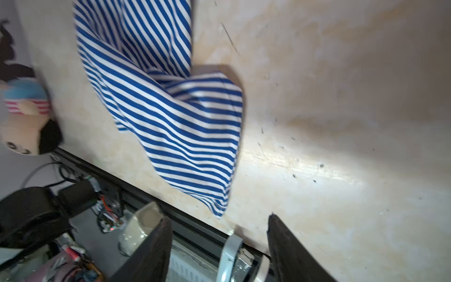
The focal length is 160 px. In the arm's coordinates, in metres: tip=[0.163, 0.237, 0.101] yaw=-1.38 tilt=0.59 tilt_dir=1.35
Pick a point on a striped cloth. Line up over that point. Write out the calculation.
Striped cloth: pixel (180, 112)
Where the gripper would land: (261, 166)
Error right in the picture ≈ -0.066 m
Error up in the picture ≈ 0.054 m
Picture right, in the arm's axes = (cos(yaw), sin(yaw)) = (cos(-1.38), sin(-1.38)) = (0.190, -0.982)
Picture up, in the arm's axes = (-sin(yaw), cos(yaw)) = (0.982, 0.190)
Move = error right × picture right + error up × picture up = -0.066 × (0.190, -0.982) + 0.054 × (0.982, 0.190) = (0.040, 0.075) m
New position = tip + move = (0.163, 0.237) + (0.040, 0.075) = (0.203, 0.312) m
Distance to move = √(0.040² + 0.075²) = 0.085 m
Lined up to begin with (within 0.02 m)? 0.085 ≥ 0.02, so no
